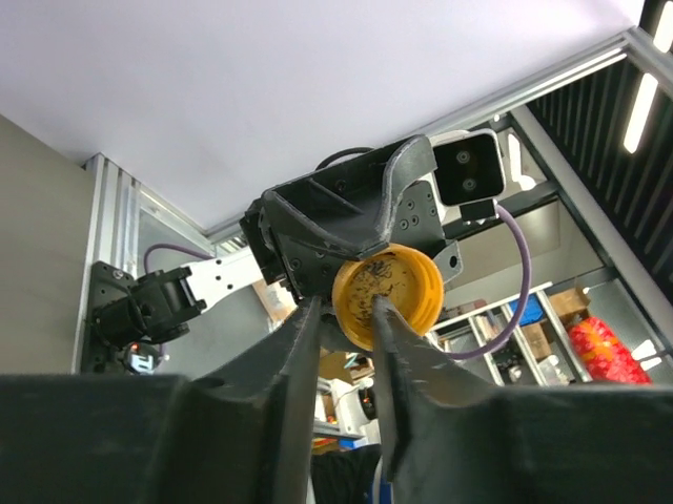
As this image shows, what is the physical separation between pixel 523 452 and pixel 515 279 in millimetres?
4465

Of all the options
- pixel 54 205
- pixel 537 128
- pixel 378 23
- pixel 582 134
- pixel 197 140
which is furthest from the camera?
pixel 537 128

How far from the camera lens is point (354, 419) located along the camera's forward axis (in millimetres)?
1146

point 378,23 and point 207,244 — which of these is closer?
point 378,23

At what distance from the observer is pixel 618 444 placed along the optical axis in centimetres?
3.6

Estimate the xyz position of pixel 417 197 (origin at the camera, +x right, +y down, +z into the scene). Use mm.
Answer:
(45, -32, 243)

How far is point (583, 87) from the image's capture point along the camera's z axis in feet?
10.894

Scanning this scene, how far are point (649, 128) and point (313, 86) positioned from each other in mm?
3053

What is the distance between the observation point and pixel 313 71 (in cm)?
66.5

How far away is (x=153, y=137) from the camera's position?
0.697m

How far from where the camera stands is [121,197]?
710 millimetres

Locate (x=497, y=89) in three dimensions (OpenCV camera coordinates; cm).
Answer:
(30.1, -31.5, 78.8)

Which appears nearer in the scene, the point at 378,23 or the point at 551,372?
the point at 378,23

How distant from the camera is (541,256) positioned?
4.081 meters

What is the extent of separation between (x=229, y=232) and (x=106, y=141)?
33.4 cm

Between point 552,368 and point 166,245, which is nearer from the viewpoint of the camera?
point 166,245

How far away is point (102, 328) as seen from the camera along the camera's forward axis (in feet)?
1.762

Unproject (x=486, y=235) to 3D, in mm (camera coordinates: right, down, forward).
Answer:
(1526, -180, 4335)

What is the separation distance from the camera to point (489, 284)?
4243mm

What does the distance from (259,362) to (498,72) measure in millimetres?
815

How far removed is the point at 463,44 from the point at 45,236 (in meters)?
0.697

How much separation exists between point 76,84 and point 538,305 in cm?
347.7

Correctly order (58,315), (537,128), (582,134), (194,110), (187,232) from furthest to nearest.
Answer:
(537,128) → (582,134) → (187,232) → (194,110) → (58,315)
